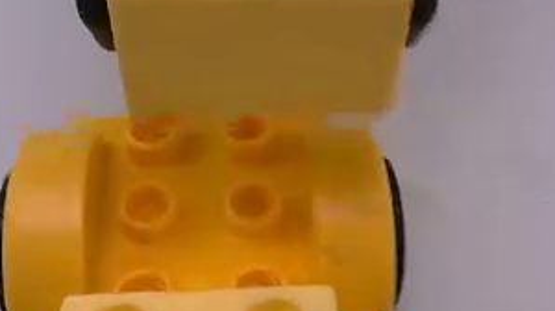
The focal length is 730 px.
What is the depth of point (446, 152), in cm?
15.2
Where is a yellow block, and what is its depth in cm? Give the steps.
Position in the image: (248, 202)
Opposite edges: (5, 225), (391, 213)
Apparent span = sqrt((391 - 5)**2 + (225 - 213)**2) = 386 px
Physical span ~ 5.4 cm
Depth = focal length * physical span / apparent span = 730 * 5.4 / 386 = 10.2 cm
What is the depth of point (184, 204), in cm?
11.3
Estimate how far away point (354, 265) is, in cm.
10.2
